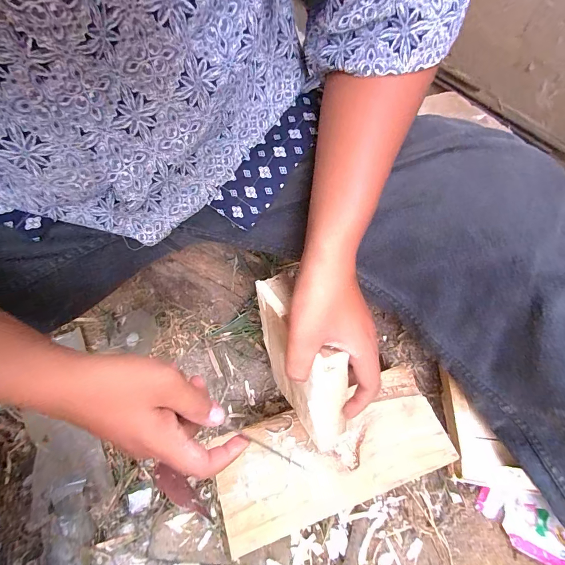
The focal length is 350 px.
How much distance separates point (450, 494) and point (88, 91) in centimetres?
54.2

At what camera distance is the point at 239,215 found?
344mm

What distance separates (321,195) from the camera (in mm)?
294

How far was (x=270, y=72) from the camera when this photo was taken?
31.0 cm

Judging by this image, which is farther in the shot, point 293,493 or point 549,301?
point 293,493

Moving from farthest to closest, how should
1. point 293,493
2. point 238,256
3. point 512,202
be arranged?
1. point 238,256
2. point 293,493
3. point 512,202

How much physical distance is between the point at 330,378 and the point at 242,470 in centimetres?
17.8

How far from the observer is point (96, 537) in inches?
15.83

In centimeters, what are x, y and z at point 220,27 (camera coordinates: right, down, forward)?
(-3.9, -16.2, 21.8)

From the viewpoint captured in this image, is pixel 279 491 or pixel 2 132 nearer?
pixel 2 132

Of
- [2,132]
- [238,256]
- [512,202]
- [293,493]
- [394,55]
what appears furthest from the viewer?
[238,256]

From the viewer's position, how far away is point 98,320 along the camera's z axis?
1.832 ft

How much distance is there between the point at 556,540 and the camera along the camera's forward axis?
387 millimetres

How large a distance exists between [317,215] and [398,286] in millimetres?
133

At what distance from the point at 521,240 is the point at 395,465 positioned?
269 millimetres

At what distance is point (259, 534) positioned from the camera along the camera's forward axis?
36.7cm

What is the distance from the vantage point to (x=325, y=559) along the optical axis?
41.1cm

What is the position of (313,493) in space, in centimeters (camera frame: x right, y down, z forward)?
(3.4, 23.1, 38.4)

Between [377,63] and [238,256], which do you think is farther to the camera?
[238,256]

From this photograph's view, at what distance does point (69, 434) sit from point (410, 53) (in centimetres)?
57.0

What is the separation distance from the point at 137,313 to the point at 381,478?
1.355ft

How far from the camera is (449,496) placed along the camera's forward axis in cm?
42.6

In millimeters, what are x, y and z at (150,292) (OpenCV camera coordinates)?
(-216, 16, 565)
